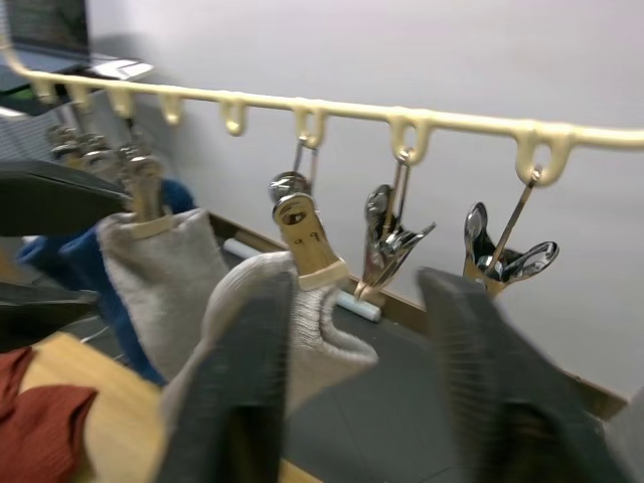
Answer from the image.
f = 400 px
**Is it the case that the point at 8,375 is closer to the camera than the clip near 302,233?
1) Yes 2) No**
2)

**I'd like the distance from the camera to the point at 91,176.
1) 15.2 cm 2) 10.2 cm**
1)

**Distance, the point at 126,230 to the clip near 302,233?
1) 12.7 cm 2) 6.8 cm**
1)

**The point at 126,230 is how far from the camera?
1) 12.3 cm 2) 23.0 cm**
2)

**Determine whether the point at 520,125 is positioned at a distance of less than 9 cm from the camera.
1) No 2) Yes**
1)

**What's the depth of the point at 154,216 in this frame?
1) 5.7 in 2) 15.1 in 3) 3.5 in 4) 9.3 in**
4)

